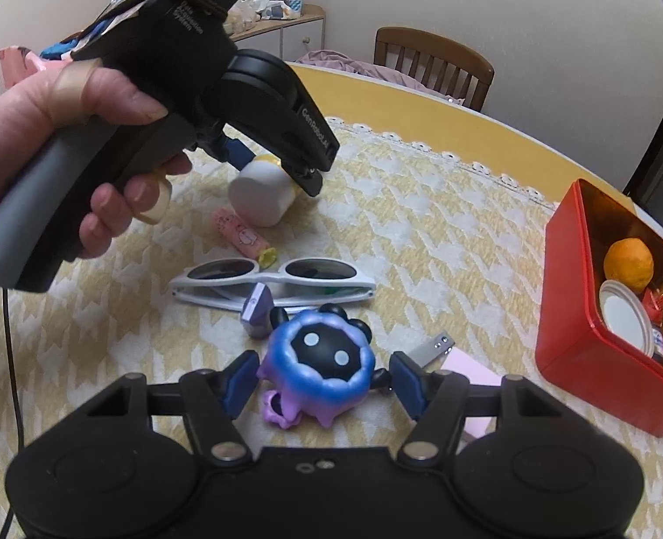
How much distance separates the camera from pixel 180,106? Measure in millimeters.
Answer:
Close to 126 millimeters.
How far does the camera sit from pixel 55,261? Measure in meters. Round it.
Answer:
Pixel 55,261 sits about 0.11 meters away.
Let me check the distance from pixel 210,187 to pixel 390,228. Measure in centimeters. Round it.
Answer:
16 centimeters
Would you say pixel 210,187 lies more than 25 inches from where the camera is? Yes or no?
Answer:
no
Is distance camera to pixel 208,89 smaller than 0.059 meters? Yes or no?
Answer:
no
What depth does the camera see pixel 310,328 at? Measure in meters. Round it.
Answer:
That's 0.13 meters.
